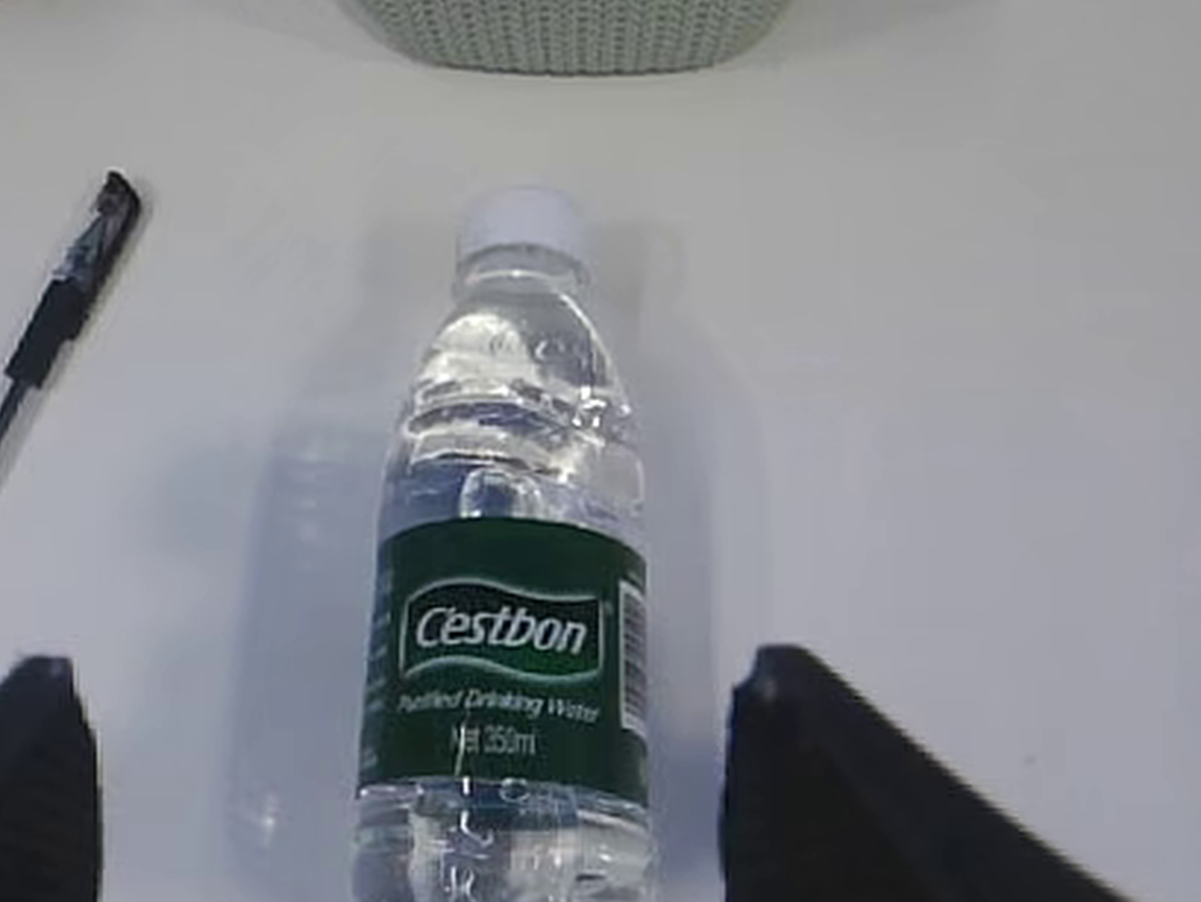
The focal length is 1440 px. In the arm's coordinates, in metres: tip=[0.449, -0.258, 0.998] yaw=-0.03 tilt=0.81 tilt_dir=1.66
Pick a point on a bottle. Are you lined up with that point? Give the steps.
Bottle: pixel (503, 791)
Where the gripper would land if lowered straight down: (494, 840)
Offset right in the picture ≈ 0.002 m
Offset up in the picture ≈ 0.009 m
Picture right, in the arm's axes = (cos(yaw), sin(yaw)) = (cos(-0.03), sin(-0.03)) = (1.000, -0.030)
Picture up, in the arm's axes = (-sin(yaw), cos(yaw)) = (0.030, 1.000)
Move = offset right × picture right + offset up × picture up = 0.002 × (1.000, -0.030) + 0.009 × (0.030, 1.000) = (0.002, 0.009) m
Target = tip + move = (0.449, -0.258) + (0.002, 0.009) = (0.451, -0.249) m
Distance to move = √(0.002² + 0.009²) = 0.009 m
Lined up (within 0.02 m)? 0.009 < 0.02, so yes
